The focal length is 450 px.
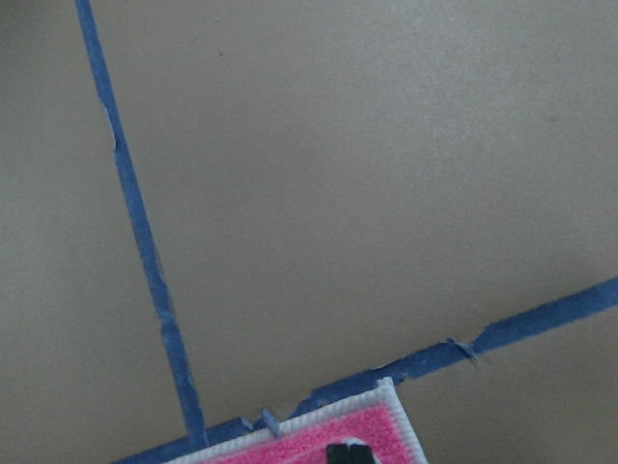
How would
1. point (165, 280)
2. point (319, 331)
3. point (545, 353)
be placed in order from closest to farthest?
point (545, 353)
point (319, 331)
point (165, 280)

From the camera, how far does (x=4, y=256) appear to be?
266 mm

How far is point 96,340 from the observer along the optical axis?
238mm

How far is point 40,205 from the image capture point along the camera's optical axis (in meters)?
0.266

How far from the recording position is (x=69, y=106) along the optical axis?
276 millimetres

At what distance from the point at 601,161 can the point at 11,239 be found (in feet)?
1.034

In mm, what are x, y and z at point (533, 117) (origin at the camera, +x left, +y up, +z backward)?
(-100, 51, -201)

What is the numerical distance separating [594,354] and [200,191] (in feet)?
0.641

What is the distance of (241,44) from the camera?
25.1cm

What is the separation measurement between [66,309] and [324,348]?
0.148 metres

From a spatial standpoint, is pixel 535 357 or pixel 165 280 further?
pixel 165 280

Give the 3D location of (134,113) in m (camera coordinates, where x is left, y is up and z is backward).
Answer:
(0.103, 0.068, -0.261)

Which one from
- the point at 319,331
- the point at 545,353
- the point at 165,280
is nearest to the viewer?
the point at 545,353

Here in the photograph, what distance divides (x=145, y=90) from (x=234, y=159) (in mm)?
76

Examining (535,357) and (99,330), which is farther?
(99,330)

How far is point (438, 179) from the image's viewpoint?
0.678ft

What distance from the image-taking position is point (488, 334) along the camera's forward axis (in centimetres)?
18.8

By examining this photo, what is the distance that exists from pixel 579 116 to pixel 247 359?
0.612ft

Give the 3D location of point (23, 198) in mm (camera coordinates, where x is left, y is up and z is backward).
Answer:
(174, 19, -271)

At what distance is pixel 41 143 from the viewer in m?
0.276

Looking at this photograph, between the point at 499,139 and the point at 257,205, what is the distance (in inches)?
4.70

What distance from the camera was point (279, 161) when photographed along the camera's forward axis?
230 millimetres
